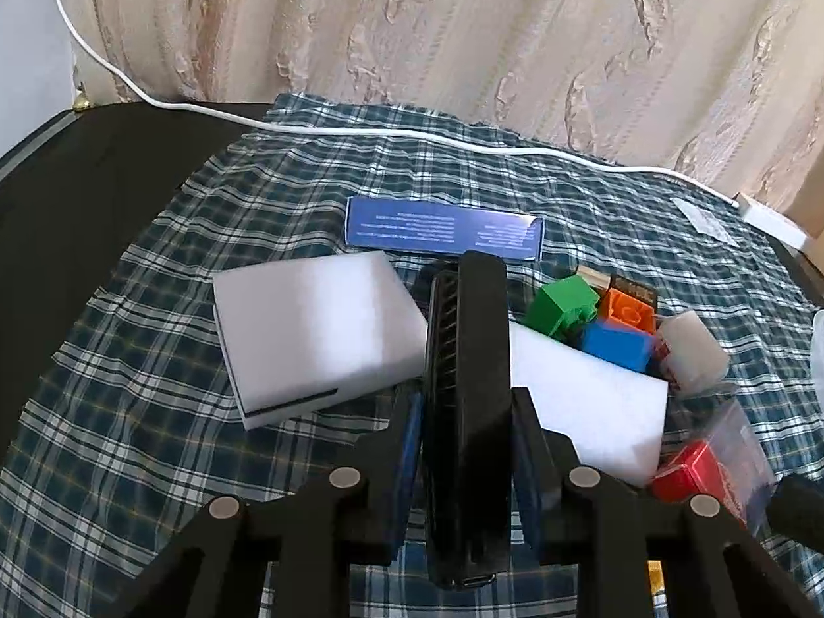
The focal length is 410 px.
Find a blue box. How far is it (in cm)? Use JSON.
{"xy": [376, 222], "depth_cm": 19.1}
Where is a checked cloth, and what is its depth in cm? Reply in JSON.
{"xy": [131, 433], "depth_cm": 11.9}
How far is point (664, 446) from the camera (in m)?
0.18
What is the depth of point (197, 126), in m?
0.32
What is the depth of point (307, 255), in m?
0.22
